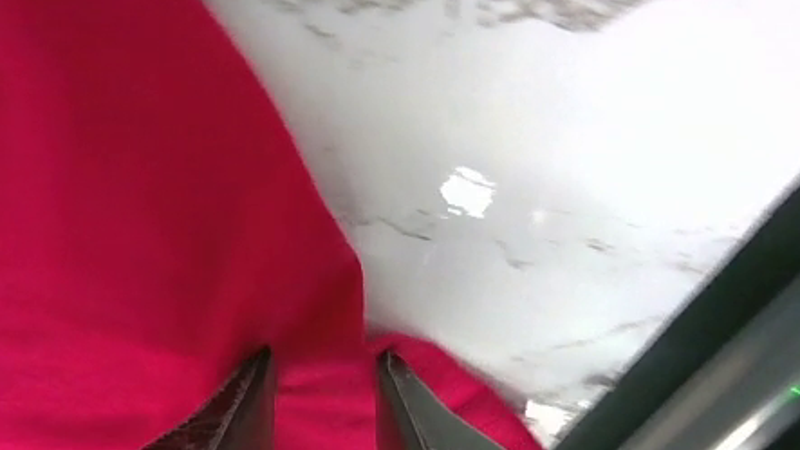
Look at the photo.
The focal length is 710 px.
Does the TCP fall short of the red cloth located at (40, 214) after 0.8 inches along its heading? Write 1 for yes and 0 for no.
0

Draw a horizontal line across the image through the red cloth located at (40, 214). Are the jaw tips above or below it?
Below.

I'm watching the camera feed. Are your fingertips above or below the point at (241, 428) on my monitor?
Above.

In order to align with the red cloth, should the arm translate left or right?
Left.

